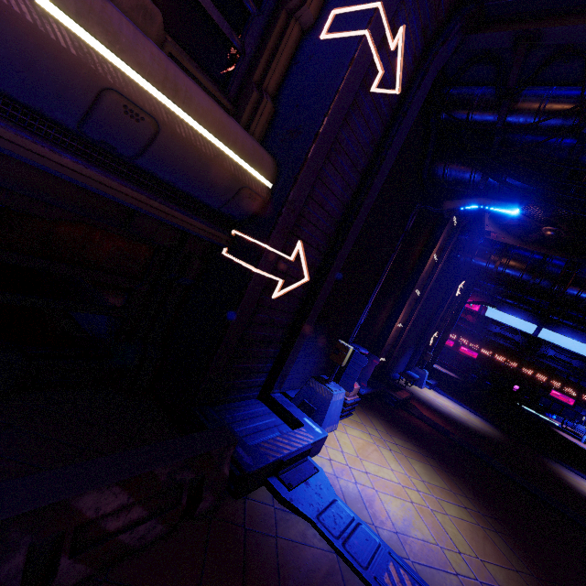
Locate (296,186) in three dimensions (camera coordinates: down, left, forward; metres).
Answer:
(-1.64, -0.05, 4.50)

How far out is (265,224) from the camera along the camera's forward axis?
183 inches

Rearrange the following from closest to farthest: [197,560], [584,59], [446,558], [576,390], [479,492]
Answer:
1. [197,560]
2. [446,558]
3. [584,59]
4. [479,492]
5. [576,390]

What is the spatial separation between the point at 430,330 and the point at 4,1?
2047 cm

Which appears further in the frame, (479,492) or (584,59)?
(479,492)

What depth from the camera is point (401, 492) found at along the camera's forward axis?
606cm

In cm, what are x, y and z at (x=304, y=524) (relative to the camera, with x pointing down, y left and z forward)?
(329, -16, 416)

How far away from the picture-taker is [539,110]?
6.12m

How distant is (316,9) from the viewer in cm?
469

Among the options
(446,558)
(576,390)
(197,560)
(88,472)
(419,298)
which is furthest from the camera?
(576,390)

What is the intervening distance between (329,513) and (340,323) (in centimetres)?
502

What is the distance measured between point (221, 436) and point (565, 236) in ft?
43.1

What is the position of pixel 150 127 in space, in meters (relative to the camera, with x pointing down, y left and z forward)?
(-1.76, 1.52, 3.13)

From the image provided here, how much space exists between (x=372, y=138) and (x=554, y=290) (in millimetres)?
12830

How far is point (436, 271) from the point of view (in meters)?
13.3

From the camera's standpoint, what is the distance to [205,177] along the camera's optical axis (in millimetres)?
3859

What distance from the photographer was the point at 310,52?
190 inches

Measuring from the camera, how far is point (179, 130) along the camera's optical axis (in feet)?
10.9

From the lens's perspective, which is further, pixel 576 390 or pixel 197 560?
pixel 576 390

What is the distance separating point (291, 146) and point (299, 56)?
1688 mm

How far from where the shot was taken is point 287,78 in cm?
500

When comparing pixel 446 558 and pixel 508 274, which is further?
pixel 508 274

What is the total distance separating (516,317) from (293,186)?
117 feet
